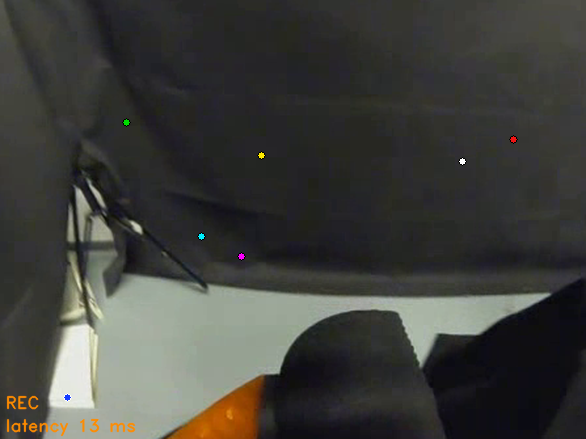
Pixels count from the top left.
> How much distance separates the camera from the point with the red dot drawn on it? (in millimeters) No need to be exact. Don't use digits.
seven hundred ninety-three millimetres
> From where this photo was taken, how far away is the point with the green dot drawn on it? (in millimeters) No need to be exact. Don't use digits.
eight hundred forty-nine millimetres
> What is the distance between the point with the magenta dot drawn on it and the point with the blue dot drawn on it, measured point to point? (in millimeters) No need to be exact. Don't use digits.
six hundred thirty-eight millimetres
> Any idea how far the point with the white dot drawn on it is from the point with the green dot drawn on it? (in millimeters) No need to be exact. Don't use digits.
seven hundred fifty millimetres
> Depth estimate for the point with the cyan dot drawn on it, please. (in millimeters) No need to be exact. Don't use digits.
one thousand ninety-eight millimetres
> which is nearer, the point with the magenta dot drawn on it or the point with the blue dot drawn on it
the point with the blue dot drawn on it
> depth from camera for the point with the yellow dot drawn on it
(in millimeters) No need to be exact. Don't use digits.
nine hundred twenty-two millimetres
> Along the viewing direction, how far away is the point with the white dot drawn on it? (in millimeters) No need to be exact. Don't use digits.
eight hundred sixty-six millimetres
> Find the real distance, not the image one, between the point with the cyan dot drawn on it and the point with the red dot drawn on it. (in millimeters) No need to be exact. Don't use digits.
eight hundred fifteen millimetres
